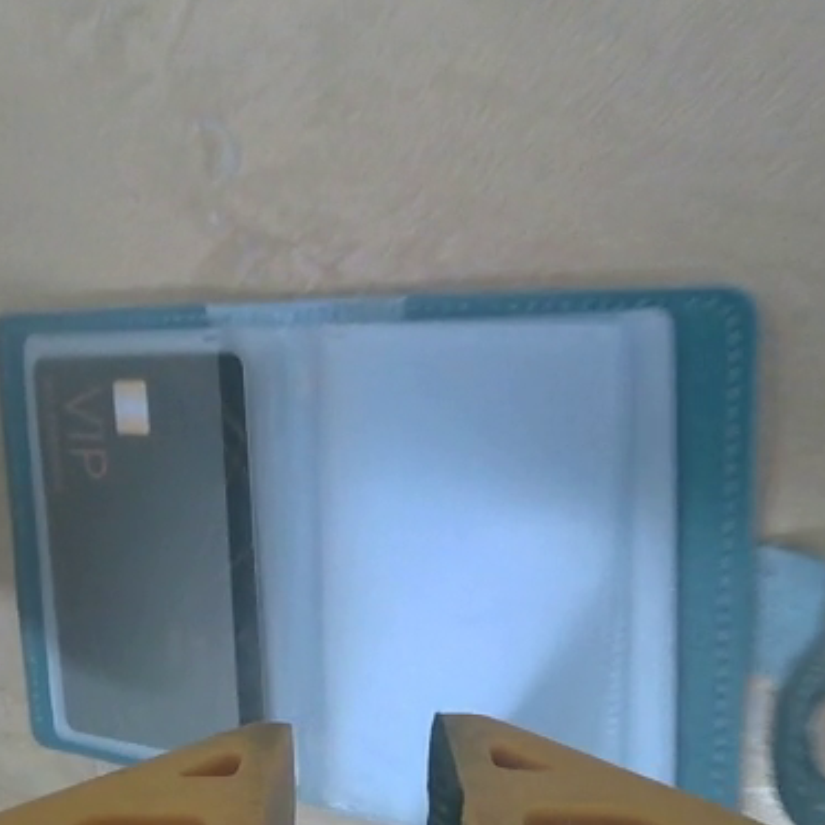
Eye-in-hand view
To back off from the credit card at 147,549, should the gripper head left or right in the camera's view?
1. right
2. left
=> 1. right
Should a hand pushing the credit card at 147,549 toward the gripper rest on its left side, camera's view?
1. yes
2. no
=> 1. yes
